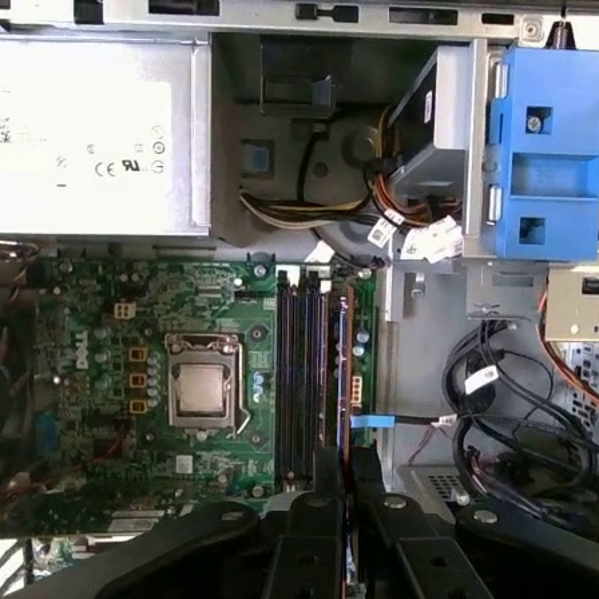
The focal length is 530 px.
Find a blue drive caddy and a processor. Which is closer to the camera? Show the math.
Blue drive caddy: pixel (551, 149), depth ≈ 20.9 cm
Processor: pixel (199, 391), depth ≈ 36.6 cm
Depths: 20.9 < 36.6
Closer to the camera: blue drive caddy
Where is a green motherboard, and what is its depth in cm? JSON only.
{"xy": [118, 348], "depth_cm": 36.7}
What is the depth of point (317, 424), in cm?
37.0
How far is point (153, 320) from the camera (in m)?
0.36
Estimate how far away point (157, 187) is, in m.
0.22
